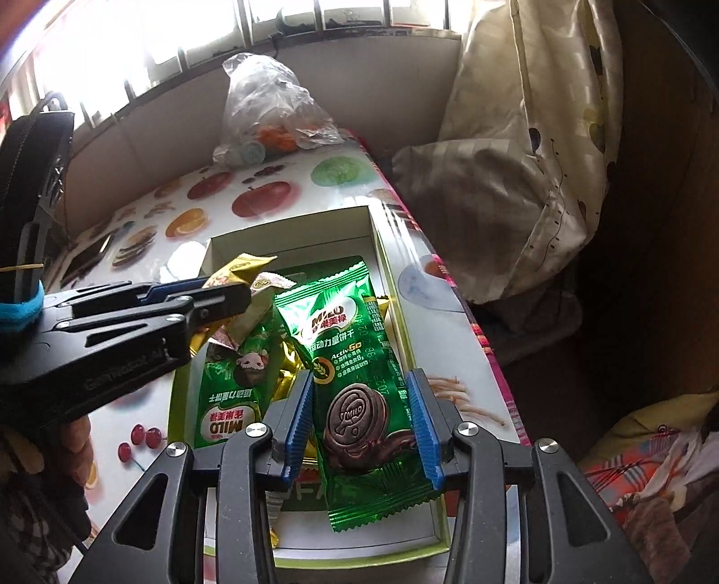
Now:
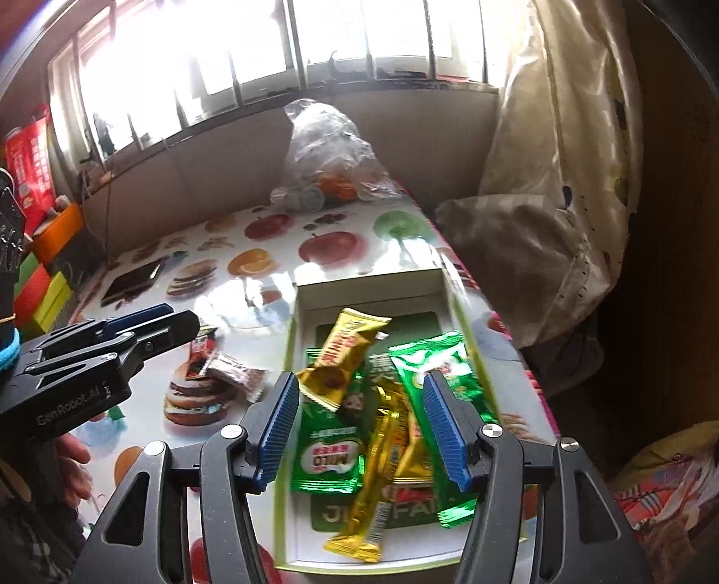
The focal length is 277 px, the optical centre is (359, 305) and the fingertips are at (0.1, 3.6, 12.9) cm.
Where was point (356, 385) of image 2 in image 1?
[256, 341]
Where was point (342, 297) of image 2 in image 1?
[259, 246]
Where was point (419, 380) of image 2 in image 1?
[307, 331]
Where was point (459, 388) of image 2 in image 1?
[354, 342]
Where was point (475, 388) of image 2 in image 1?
[377, 341]
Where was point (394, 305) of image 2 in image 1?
[316, 251]
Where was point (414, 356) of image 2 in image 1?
[305, 300]
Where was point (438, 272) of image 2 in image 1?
[364, 211]
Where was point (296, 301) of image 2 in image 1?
[209, 254]
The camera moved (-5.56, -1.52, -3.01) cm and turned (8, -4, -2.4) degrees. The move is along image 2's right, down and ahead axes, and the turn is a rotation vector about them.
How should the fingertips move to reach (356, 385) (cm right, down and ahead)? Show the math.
Match in image 1: (256, 341)
Lens distortion: small
Without the rotation = (256, 341) rotated by (-8, 4, 2.4) degrees = (273, 376)
Parallax in x = 273 − 356 = -83 px
Pixels from centre = 273 − 359 = -86 px
Depth = (focal length × move right − pixels from centre × move ahead) / parallax = (277 × (-5.56) − (-86) × (-3.01)) / (-83) = (-1540.12 − 258.86) / (-83) = -1798.98 / (-83) = 21.7 cm
Right of the camera ≈ -0.2 cm
Down from the camera ≈ 6.5 cm
From the fingertips = (right, down, depth) − fingertips = (-0.2, 6.5, 21.7) − (0.1, 3.6, 12.9) = (-0.3, 2.9, 8.8) cm
Between the fingers? no
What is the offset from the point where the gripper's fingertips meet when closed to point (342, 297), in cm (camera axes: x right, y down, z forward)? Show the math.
Match in image 1: (259, 246)
Lens distortion: too large to triangulate
Estimated depth ≈ 28.1 cm
Right of the camera = (x − centre x) × depth / focal length = (342 − 359) × 28.1 / 277 = -1.7 cm
Down from the camera = (y − centre y) × depth / focal length = (297 − 305) × 28.1 / 277 = -0.8 cm
From the fingertips = (right, down, depth) − fingertips = (-1.7, -0.8, 28.1) − (0.1, 3.6, 12.9) = (-1.8, -4.4, 15.2) cm
Between the fingers? no
